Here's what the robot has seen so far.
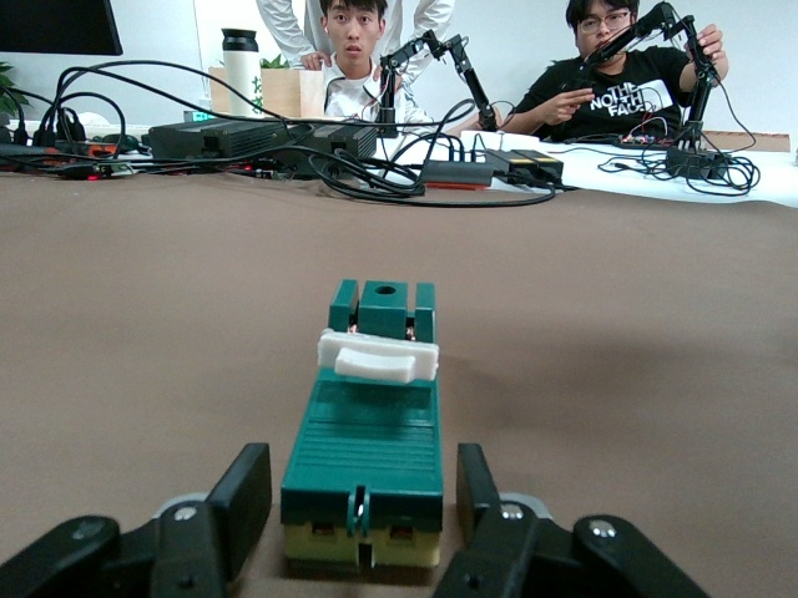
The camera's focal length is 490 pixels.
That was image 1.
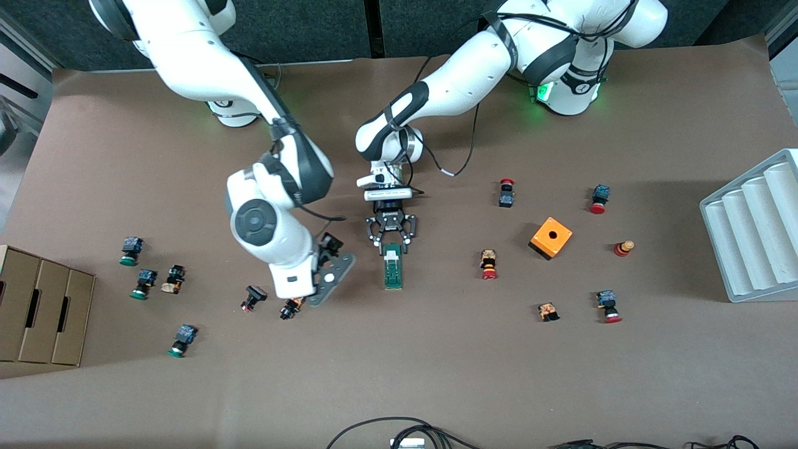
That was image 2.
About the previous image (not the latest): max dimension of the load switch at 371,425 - 10.0cm.
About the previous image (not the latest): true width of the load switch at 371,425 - 4.3cm.
